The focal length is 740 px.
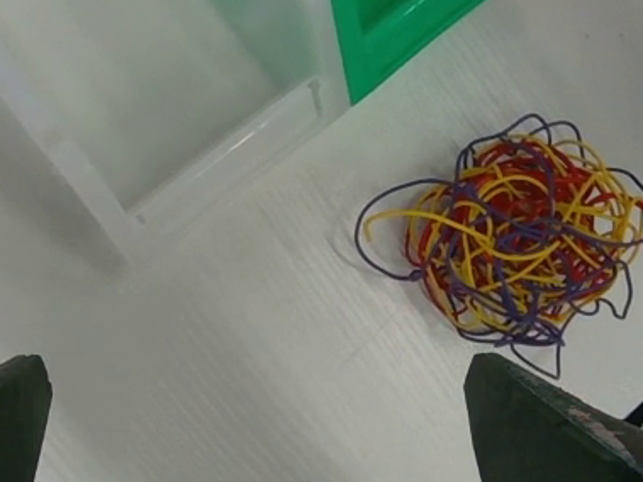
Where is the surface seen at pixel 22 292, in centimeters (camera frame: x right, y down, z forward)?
(-13.3, 2.3, 31.4)

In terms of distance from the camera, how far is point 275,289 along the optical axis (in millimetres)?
346

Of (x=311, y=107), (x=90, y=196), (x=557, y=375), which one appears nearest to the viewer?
(x=90, y=196)

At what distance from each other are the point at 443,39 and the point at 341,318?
150mm

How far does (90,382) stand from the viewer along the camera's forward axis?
0.319 m

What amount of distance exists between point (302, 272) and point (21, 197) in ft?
0.437

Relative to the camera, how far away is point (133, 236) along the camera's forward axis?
11.28 inches

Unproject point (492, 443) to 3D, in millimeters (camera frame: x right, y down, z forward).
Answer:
(30, 36, 132)

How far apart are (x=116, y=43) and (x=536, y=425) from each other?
0.281 meters

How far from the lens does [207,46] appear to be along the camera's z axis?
1.132 feet

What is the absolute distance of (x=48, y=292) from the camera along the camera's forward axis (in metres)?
0.317

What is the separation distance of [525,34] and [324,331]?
0.614ft

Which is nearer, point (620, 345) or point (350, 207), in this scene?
point (350, 207)

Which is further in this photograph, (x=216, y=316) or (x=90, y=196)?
(x=216, y=316)

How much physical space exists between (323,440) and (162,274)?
0.361 ft

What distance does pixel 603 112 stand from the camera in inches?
15.86

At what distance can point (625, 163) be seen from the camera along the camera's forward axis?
40.5 cm

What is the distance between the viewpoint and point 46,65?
32.4 centimetres

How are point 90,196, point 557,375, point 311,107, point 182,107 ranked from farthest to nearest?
1. point 557,375
2. point 182,107
3. point 311,107
4. point 90,196

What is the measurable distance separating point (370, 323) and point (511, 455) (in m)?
0.236

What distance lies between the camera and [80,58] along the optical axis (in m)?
0.329

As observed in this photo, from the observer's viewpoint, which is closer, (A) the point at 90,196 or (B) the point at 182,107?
(A) the point at 90,196

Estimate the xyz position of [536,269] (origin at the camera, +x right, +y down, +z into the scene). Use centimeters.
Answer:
(9.8, 1.3, 34.5)
